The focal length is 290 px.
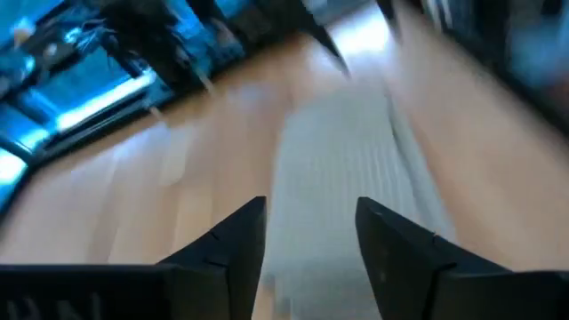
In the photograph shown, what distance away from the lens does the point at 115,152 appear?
0.488m

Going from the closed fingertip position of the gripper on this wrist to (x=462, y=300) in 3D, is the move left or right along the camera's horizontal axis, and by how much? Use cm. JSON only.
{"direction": "right", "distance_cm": 2.3}

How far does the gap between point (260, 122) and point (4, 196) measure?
1.734 ft

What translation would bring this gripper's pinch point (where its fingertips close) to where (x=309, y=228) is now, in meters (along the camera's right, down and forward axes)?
(0.009, 0.035, 0.131)

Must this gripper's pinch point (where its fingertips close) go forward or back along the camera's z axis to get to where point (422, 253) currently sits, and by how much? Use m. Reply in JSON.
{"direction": "back", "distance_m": 0.044}

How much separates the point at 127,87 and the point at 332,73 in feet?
1.493

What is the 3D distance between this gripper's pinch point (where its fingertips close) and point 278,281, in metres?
0.138

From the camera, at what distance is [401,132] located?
25.7cm

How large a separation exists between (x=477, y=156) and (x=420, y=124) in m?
0.056

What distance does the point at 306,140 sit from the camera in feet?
0.995

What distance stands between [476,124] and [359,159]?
0.096 metres

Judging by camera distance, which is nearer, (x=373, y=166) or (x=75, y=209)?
(x=373, y=166)

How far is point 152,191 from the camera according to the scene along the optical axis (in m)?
0.372

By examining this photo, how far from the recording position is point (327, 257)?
21.9cm

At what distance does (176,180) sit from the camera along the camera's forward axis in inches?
14.26

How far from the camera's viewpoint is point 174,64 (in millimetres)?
456

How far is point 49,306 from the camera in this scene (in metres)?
0.035

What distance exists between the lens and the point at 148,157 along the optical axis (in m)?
0.426

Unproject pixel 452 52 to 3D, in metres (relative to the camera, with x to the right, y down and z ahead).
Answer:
(0.166, -0.110, 0.286)

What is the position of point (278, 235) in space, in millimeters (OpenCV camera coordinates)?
(-7, 63, 250)

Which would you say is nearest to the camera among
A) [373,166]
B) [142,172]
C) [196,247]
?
[196,247]

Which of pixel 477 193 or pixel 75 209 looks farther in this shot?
pixel 75 209

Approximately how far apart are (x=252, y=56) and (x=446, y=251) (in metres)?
0.448

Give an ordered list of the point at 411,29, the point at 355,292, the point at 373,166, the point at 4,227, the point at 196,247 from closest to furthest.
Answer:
the point at 196,247, the point at 355,292, the point at 373,166, the point at 411,29, the point at 4,227

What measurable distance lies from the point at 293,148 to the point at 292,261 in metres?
0.121

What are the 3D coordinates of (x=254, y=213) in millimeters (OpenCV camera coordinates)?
(-10, 15, 87)

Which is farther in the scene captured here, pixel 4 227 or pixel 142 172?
pixel 4 227
